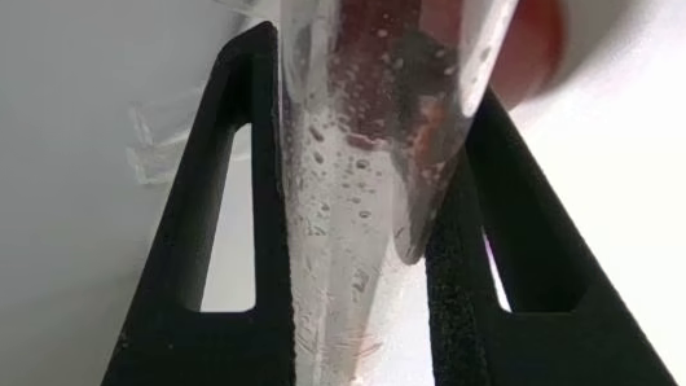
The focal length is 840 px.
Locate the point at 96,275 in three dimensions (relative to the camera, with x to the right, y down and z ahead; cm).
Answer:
(-17.7, 5.8, 59.8)

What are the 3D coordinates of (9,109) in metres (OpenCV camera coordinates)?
(-0.176, -0.043, 0.426)

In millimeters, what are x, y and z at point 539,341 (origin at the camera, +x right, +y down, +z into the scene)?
(18, 13, 81)

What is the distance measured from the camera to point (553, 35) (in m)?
0.354

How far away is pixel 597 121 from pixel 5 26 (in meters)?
0.274

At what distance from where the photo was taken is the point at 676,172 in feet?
1.131

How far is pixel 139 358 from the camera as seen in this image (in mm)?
78

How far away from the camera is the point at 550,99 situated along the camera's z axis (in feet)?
1.223

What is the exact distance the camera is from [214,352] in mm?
79

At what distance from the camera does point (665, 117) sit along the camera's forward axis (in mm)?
342

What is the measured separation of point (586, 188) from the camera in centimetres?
37.2

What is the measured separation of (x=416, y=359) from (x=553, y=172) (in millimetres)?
133

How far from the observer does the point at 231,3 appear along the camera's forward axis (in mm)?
480

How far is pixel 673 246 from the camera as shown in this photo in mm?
352

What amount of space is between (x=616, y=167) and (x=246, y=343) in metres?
0.308
